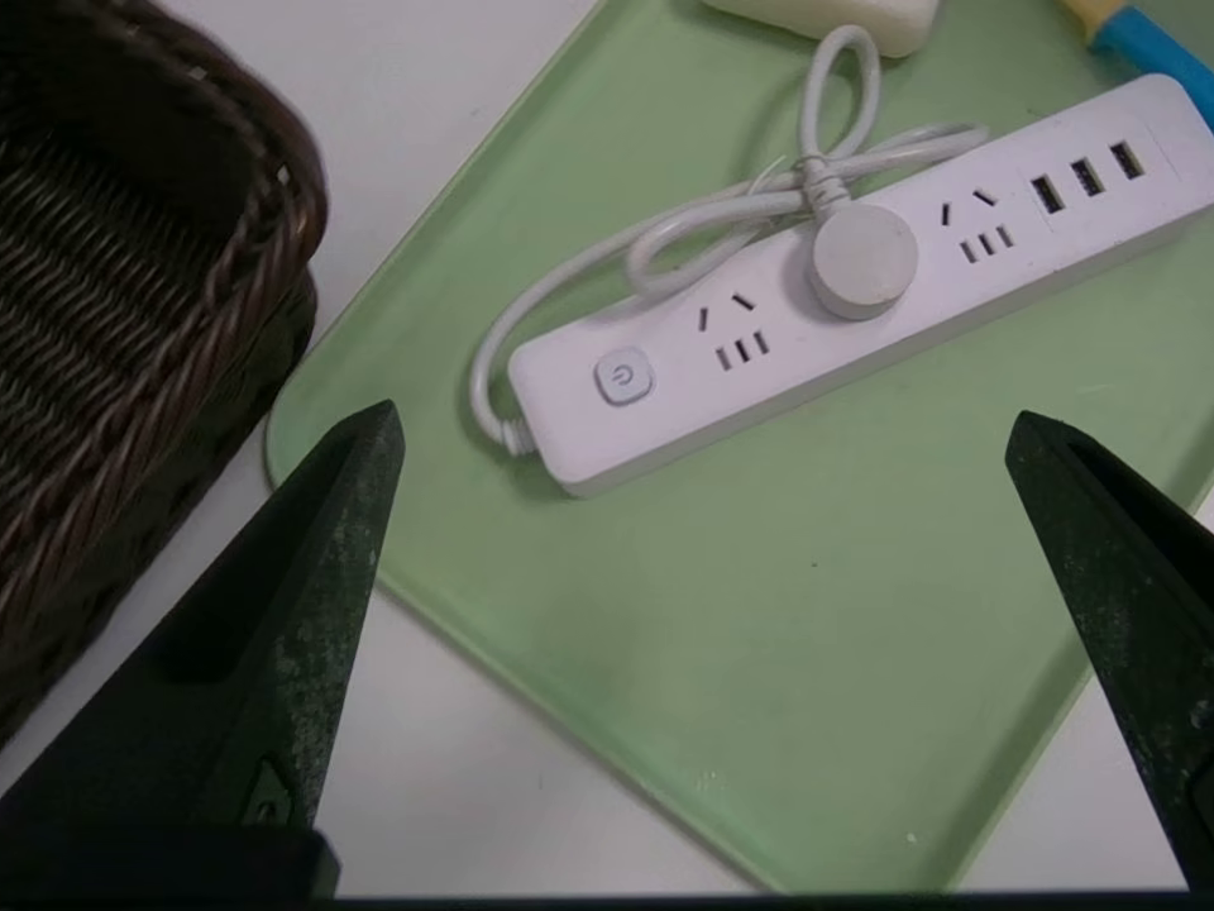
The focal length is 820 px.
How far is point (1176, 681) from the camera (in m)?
0.083
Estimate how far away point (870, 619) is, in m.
0.266
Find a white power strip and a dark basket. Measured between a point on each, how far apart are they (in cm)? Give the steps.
White power strip: at (651, 377), depth ≈ 25.2 cm
Dark basket: at (84, 206), depth ≈ 29.5 cm
Offset across the image ≈ 21.8 cm
Depth offset = 29.5 − 25.2 = 4.3 cm
Straight-line distance = √(offset across the image² + depth offset²) = √(21.8² + 4.3²) = 22.2 cm
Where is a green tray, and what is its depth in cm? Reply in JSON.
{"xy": [775, 618], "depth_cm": 26.8}
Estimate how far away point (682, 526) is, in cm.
27.5
